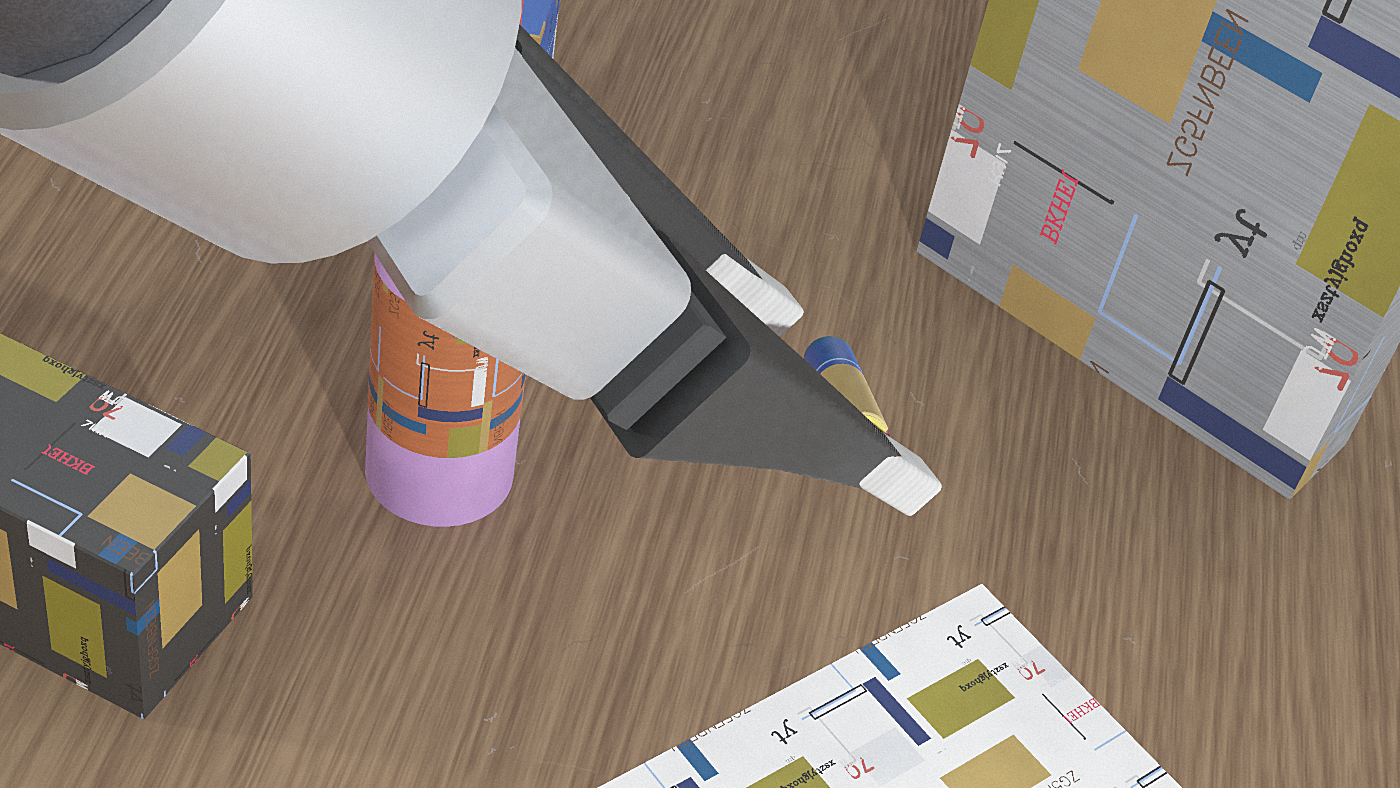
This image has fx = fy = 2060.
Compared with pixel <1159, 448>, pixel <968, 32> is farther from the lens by 21.0 cm.
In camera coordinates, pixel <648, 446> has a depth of 28.8 cm.
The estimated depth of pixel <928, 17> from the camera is 112.2 cm.
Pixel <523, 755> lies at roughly 74.5 cm from the camera.
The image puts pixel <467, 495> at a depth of 80.7 cm.
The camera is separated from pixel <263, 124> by 23.2 cm.
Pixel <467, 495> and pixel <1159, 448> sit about 31.1 cm from each other.
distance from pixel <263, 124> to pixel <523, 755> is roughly 53.8 cm
